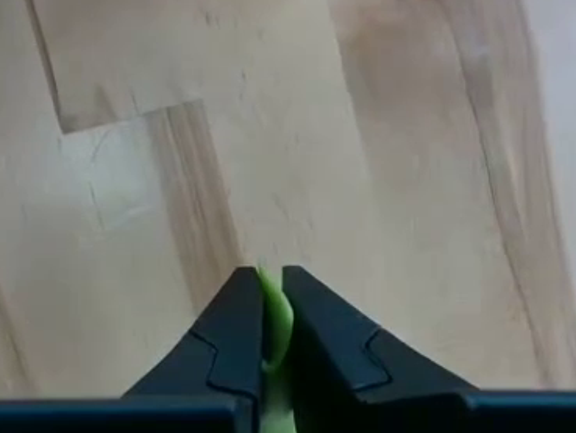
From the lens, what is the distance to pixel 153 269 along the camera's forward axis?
0.16 metres

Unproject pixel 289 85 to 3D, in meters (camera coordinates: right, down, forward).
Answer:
(0.000, -0.040, 0.157)

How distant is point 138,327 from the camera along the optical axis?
15.9cm

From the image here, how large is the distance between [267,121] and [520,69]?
8.2 cm

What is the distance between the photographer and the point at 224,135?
6.12 inches

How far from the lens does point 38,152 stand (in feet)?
0.48

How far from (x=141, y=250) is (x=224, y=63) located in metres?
0.06

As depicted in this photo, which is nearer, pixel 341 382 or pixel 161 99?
pixel 341 382

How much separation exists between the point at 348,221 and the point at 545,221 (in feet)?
0.21

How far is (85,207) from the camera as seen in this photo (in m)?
0.15

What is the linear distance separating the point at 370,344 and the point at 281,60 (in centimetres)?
10.6

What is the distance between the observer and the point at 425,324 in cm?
17.2

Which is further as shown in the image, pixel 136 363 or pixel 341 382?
pixel 136 363

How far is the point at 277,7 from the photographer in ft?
0.51

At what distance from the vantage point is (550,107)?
170 millimetres

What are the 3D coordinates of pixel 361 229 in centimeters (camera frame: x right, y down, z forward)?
(2.3, 0.4, 16.5)

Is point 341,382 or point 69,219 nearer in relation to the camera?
point 341,382
